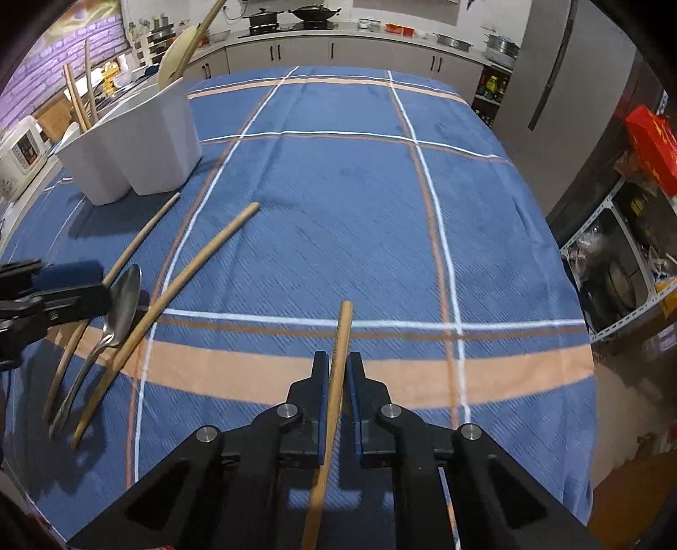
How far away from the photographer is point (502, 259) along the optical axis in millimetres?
161

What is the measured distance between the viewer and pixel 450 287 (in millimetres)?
149

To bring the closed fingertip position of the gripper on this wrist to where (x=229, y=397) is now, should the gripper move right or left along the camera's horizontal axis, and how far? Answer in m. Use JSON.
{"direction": "left", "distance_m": 0.054}

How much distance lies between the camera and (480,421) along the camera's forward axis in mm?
112

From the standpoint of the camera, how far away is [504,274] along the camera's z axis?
155 mm

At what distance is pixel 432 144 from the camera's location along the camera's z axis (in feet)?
0.74

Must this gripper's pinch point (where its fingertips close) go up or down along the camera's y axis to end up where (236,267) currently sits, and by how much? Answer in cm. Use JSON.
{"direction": "up", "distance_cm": 5.2}

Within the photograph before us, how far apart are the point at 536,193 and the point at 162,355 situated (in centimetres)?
160.7

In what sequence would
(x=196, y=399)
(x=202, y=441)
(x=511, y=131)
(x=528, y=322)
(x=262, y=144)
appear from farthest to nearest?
(x=511, y=131)
(x=262, y=144)
(x=528, y=322)
(x=196, y=399)
(x=202, y=441)

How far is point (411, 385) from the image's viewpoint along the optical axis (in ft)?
0.40

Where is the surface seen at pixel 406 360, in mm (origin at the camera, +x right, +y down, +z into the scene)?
(38, 35, 129)

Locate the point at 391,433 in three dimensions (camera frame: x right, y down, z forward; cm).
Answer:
(1.8, 4.5, 7.2)

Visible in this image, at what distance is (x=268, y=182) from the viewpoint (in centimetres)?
19.0

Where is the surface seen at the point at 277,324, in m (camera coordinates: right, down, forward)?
(-0.030, 0.017, 0.137)

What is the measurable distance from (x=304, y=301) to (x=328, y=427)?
69 millimetres

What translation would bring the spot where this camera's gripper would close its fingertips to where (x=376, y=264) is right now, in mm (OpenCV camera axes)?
(25, -54, 26)

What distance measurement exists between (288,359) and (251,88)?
42.5 cm

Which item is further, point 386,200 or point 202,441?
point 386,200

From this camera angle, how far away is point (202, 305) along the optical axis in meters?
0.14

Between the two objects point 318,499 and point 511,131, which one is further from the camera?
point 511,131

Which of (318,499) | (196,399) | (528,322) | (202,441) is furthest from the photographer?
(528,322)

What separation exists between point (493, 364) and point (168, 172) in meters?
0.28

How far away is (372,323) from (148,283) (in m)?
0.15

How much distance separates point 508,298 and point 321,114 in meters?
0.27

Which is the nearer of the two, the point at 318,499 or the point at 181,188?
the point at 318,499

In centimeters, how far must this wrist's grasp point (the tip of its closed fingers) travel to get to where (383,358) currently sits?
2.5

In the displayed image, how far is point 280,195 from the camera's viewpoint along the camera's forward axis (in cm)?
18.3
